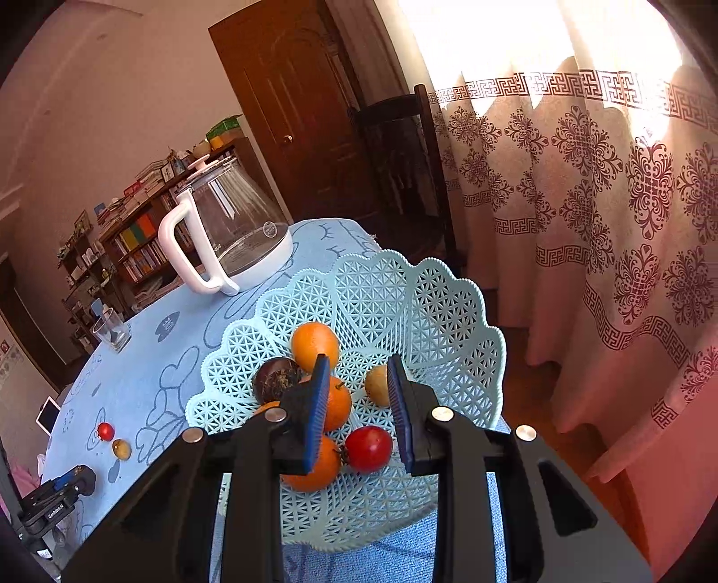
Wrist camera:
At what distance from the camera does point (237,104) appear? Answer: 56.7 inches.
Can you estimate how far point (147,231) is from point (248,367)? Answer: 90.1 inches.
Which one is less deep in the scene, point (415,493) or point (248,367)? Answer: Point (415,493).
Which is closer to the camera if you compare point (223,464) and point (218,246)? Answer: Point (223,464).
